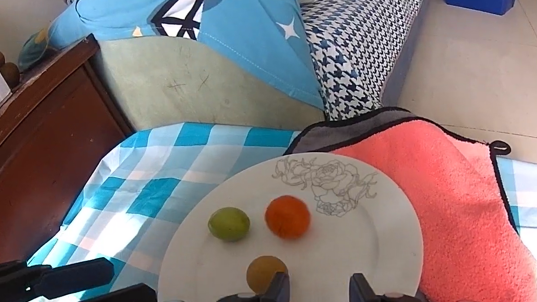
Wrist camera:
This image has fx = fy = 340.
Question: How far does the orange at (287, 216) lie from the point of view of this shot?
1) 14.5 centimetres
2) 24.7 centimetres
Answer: 2

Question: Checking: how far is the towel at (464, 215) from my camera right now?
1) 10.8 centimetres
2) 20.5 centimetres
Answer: 2

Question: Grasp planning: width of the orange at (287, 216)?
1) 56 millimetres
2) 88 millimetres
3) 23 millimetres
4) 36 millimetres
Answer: 4

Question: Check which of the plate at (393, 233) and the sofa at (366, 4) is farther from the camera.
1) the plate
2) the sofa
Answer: 2

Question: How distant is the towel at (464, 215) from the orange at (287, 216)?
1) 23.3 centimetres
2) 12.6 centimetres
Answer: 2

